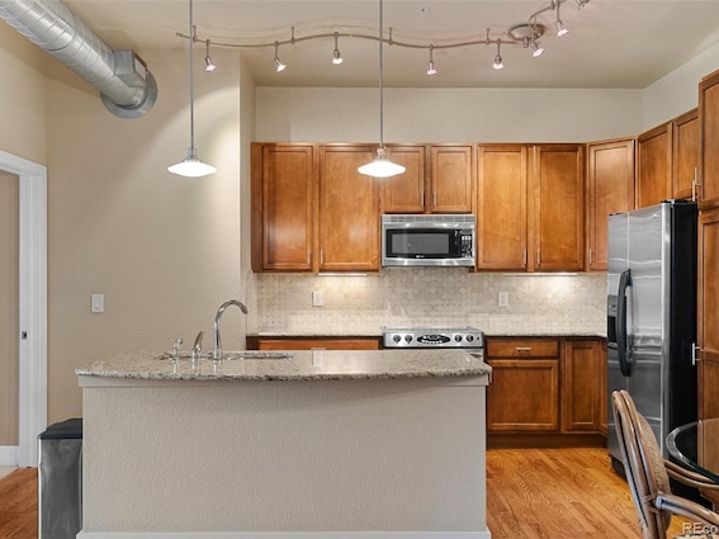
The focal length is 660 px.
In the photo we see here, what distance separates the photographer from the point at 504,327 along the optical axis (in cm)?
559

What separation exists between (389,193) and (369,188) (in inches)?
6.5

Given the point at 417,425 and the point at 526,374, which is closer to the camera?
the point at 417,425

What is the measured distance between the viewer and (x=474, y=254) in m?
5.22

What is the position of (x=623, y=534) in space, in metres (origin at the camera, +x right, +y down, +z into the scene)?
(1.34, 1.35, 3.35)

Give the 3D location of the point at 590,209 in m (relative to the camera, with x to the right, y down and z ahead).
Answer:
(1.82, -0.47, 5.20)

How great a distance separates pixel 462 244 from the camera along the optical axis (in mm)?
5169

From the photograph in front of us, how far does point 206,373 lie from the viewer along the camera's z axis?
110 inches

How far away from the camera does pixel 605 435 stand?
4.98m

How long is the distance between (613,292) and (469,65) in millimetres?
1987

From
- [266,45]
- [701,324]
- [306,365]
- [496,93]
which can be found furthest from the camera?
[496,93]

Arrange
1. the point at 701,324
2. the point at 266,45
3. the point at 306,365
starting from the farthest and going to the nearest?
1. the point at 266,45
2. the point at 701,324
3. the point at 306,365

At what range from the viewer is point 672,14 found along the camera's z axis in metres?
4.01

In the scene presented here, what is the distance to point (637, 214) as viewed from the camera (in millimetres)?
4103

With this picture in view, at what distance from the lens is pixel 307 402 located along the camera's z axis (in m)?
3.03

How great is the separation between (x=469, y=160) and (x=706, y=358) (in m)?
2.39

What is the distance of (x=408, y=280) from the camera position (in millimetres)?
5582

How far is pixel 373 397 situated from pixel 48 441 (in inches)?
59.3

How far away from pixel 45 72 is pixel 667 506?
4.64m

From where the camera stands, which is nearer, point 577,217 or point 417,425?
point 417,425

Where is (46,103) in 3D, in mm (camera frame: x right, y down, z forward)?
(-2206, -1170, 4631)

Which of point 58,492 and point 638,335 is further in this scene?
point 638,335

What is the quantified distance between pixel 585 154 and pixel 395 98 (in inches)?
64.1
